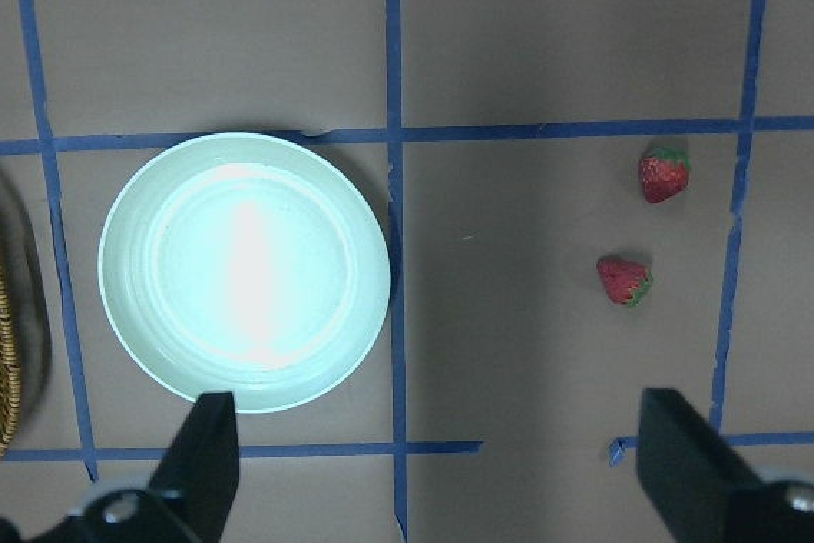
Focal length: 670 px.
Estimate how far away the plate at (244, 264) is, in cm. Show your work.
True size: about 19.5 cm
Opposite edges: (102, 238), (386, 305)
Size in pixels = sqrt((386 - 102)^2 + (305 - 238)^2) = 292 px
Distance from the camera = focal length * true size / size in pixels = 670 * 19.5 / 292 = 44.7 cm
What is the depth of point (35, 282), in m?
0.48
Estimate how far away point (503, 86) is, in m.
0.45
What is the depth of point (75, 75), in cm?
44.6
